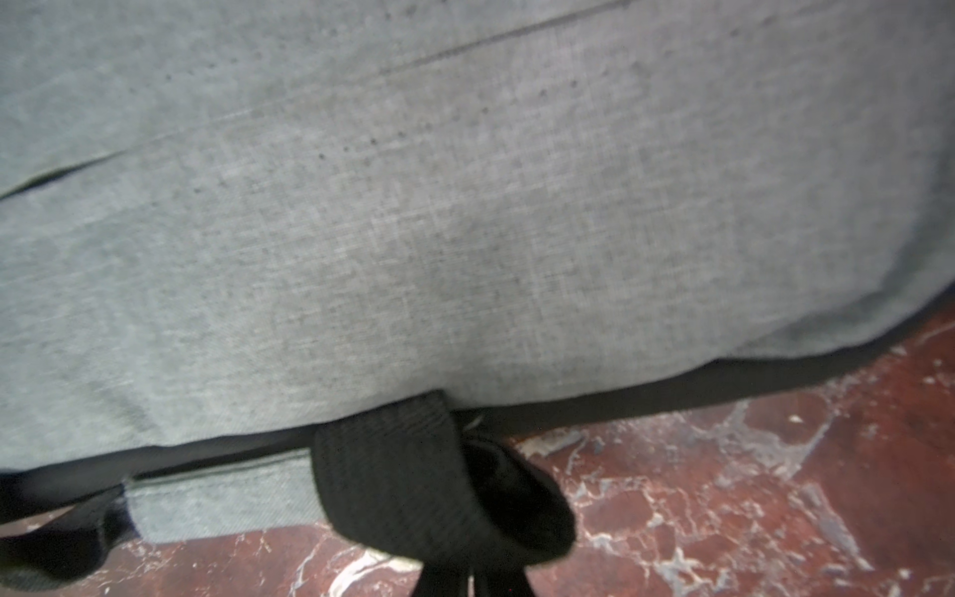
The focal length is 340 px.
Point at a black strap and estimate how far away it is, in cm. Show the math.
Position in the image: (452, 481)
Endpoints: (343, 419), (522, 570)
Span in pixels = √((522 − 343)² + (570 − 419)²) = 234 px
Real span ≈ 4.9 cm
Distance from the camera = focal length × real span / span in pixels = 340 × 4.9 / 234 = 7.1 cm
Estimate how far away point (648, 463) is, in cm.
10.6
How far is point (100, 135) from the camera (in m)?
0.07
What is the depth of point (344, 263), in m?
0.07
